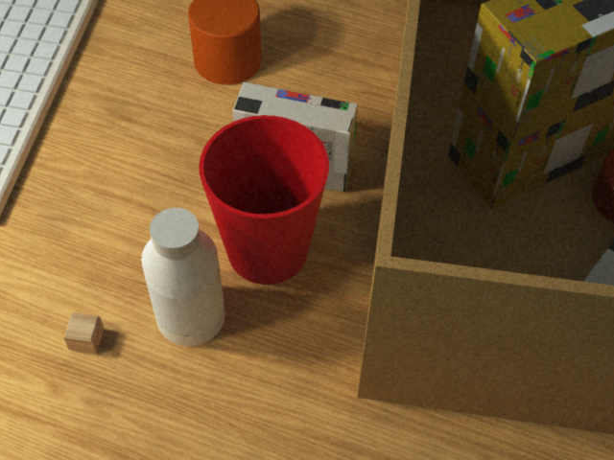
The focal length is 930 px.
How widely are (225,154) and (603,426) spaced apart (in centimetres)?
31.0

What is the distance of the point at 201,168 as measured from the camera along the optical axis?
60.8cm

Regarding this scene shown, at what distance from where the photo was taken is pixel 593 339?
52.0cm

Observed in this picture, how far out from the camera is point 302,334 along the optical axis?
657 millimetres

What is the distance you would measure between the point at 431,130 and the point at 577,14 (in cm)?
18.0

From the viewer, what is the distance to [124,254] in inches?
27.28

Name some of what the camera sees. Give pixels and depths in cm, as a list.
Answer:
- cup (265,183): 68.0 cm
- cylinder (225,39): 74.4 cm
- cube (83,333): 63.3 cm

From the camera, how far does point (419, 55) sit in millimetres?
807

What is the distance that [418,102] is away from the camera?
777mm

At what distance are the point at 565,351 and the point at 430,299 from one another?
0.297ft

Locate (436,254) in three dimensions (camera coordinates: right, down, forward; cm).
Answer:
(9.7, 1.8, 69.3)

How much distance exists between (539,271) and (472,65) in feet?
0.522

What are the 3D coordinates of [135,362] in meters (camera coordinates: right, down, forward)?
(-0.119, 0.092, 0.644)

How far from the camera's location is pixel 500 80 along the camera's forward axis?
24.77 inches

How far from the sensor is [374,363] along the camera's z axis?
0.585 meters
